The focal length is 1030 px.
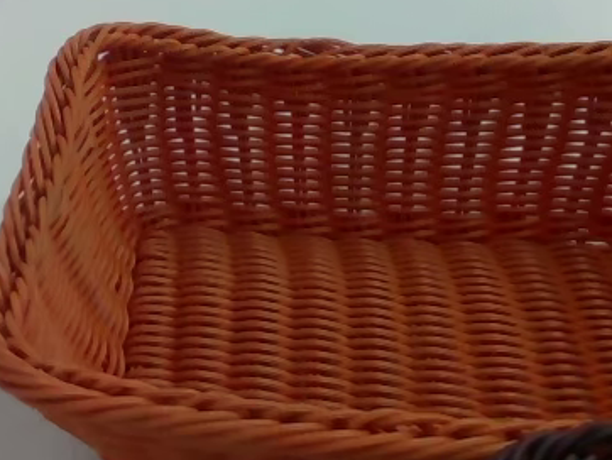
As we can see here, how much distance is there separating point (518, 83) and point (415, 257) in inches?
3.44

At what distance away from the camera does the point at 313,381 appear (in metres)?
0.406

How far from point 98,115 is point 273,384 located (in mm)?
131

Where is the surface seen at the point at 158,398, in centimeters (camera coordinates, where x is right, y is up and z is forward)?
(-4.4, -5.0, 30.3)

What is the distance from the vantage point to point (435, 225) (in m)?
0.469

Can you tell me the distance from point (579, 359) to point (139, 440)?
0.196 m

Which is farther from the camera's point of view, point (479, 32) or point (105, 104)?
point (479, 32)

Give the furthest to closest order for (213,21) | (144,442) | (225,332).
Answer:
(213,21) > (225,332) > (144,442)

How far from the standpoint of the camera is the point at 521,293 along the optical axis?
17.71 inches

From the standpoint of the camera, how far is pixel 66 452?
38.3 cm

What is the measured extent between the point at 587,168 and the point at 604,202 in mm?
19

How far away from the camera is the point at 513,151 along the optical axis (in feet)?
1.482

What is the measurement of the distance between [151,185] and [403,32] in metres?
0.225

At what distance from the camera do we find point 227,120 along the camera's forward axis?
0.442 metres

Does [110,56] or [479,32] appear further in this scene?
[479,32]

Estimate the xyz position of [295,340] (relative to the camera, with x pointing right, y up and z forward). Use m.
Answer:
(-0.005, -0.045, 0.421)

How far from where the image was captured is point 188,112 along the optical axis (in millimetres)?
440

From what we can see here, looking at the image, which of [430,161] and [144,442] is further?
[430,161]

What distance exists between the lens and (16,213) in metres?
0.349

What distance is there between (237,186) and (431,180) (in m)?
0.086

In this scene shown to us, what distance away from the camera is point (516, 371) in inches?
16.39

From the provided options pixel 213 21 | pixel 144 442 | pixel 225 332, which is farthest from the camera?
pixel 213 21

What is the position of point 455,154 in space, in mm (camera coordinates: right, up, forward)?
(65, 33, 452)
